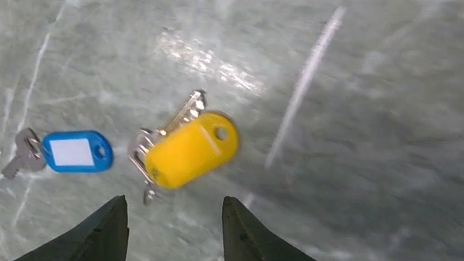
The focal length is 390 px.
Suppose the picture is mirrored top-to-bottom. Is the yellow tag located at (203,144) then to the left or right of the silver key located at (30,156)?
right

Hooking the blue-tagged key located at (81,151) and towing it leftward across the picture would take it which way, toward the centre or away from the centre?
away from the centre

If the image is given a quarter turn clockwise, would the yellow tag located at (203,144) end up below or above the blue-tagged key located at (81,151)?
below

